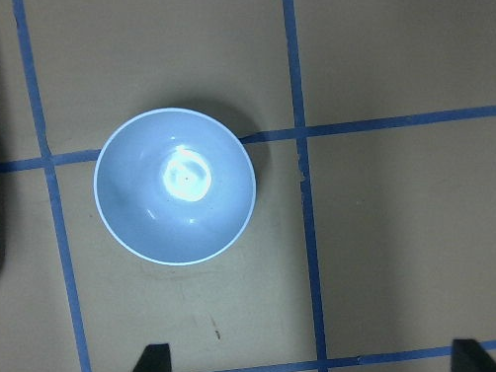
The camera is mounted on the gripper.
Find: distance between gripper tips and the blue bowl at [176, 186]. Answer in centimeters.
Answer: 30.0
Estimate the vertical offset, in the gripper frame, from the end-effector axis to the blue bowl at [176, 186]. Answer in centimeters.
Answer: up: 2.7
